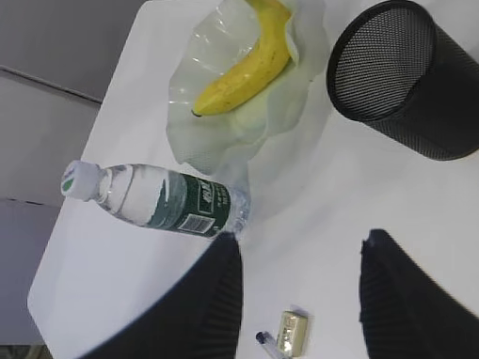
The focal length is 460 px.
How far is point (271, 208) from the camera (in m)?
0.47
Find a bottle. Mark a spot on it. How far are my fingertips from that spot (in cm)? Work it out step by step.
Where the fingertips would meet: at (297, 243), depth ~ 12.1 cm
Bottle: at (146, 195), depth ~ 42.0 cm
Forward = object depth - fingertip depth = 42.0 - 12.1 = 29.9 cm
Right of the fingertips ~ -14.0 cm
Down from the fingertips ~ 1.9 cm
Distance = sqrt(forward**2 + right**2 + down**2) = sqrt(29.9**2 + (-14.0)**2 + 1.9**2) = 33.1 cm
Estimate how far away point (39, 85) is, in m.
1.28
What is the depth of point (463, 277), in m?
0.32
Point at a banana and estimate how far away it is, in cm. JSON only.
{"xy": [250, 75], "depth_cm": 51.4}
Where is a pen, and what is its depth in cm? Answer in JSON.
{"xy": [265, 339], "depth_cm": 42.6}
